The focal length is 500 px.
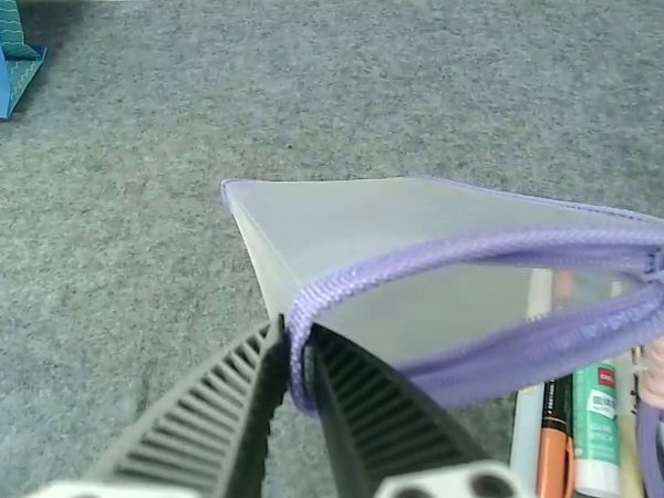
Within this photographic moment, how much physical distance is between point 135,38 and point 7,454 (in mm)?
320

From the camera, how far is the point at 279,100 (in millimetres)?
373

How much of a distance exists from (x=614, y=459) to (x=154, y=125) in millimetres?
342

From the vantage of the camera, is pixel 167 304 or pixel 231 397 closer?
pixel 231 397

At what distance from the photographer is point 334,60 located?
1.299 feet

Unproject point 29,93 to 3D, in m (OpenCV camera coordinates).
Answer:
(-0.229, -0.117, 0.375)

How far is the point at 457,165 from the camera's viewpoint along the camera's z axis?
0.340m

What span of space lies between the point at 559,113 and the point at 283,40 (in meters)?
0.221

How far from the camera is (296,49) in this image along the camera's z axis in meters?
0.403

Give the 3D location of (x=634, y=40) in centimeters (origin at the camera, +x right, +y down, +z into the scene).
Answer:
(24.5, -16.9, 40.8)

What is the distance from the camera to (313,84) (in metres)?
0.382

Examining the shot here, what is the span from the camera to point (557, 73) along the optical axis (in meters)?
0.388

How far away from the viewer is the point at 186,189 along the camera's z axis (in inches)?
12.96

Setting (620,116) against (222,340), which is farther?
(620,116)

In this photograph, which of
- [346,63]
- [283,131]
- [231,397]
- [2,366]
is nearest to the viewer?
[231,397]

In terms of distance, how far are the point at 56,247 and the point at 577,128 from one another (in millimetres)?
356

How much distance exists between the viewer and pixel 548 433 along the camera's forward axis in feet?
0.796

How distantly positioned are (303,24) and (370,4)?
0.206 feet

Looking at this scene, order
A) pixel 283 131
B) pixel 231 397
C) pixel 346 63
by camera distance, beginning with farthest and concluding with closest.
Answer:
pixel 346 63 > pixel 283 131 > pixel 231 397

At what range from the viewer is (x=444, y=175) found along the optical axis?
33.6 cm

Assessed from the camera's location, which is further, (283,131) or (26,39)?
(26,39)

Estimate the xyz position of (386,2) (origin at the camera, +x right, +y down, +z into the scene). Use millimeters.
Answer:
(47, -213, 434)

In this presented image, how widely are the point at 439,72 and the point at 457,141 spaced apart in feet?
0.234
